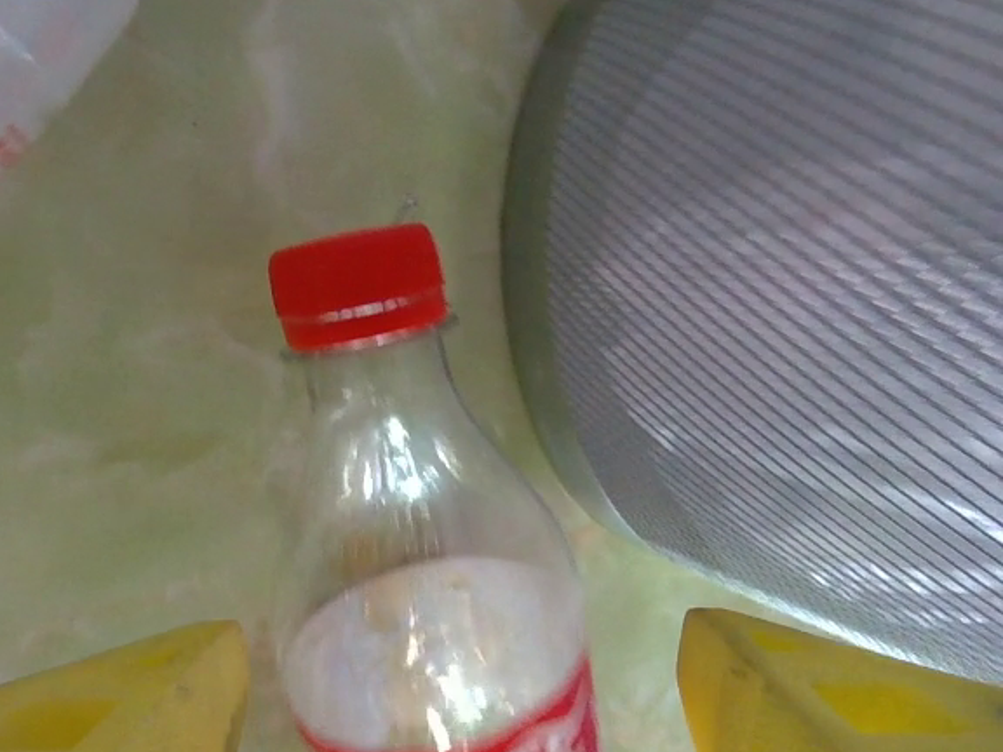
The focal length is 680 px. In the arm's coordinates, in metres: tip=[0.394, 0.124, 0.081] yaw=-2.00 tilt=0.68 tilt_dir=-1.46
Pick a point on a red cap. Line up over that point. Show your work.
Red cap: pixel (354, 286)
Spot straight below the gripper: (281, 523)
Offset right in the picture ~ -0.003 m
Offset up in the picture ~ 0.049 m
Picture right, in the arm's axes = (cos(yaw), sin(yaw)) = (cos(-2.00), sin(-2.00)) = (-0.416, -0.909)
Picture up, in the arm's axes = (-sin(yaw), cos(yaw)) = (0.909, -0.416)
Move = offset right * picture right + offset up * picture up = -0.003 * (-0.416, -0.909) + 0.049 * (0.909, -0.416) = (0.046, -0.018) m
Goal = tip + move = (0.394, 0.124) + (0.046, -0.018) = (0.440, 0.106) m
Distance to move = sqrt(0.046**2 + (-0.018)**2) = 0.049 m
Lined up already (within 0.02 m)? 0.049 >= 0.02, so no
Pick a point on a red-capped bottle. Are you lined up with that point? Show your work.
Red-capped bottle: pixel (436, 676)
Spot straight below the gripper: (281, 523)
Offset right in the picture ~ 0.005 m
Offset up in the picture ~ -0.012 m
Picture right, in the arm's axes = (cos(yaw), sin(yaw)) = (cos(-2.00), sin(-2.00)) = (-0.416, -0.909)
Picture up, in the arm's axes = (-sin(yaw), cos(yaw)) = (0.909, -0.416)
Move = offset right * picture right + offset up * picture up = 0.005 * (-0.416, -0.909) + (-0.012) * (0.909, -0.416) = (-0.013, 0.000) m
Goal = tip + move = (0.394, 0.124) + (-0.013, 0.000) = (0.381, 0.124) m
Distance to move = sqrt((-0.013)**2 + 0.000**2) = 0.013 m
Lined up (within 0.02 m)? 0.013 < 0.02, so yes
